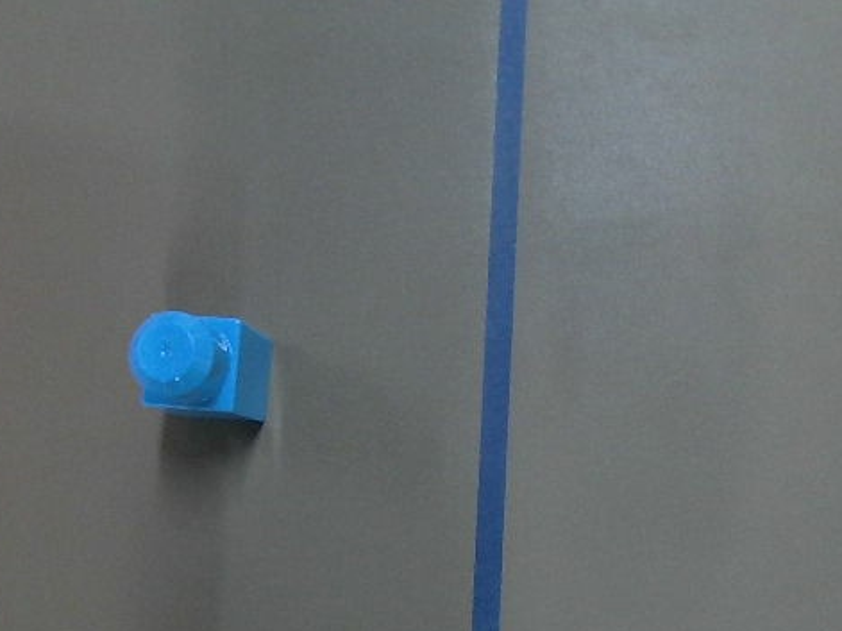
Could you estimate how far the tiny blue brick at 195,363 is from the camera? No need to be exact. Measured from the camera, the tiny blue brick at 195,363 is 253 mm away.
Jaw opening for the tiny blue brick at 195,363? No need to be exact. The true width of the tiny blue brick at 195,363 is 33 mm.
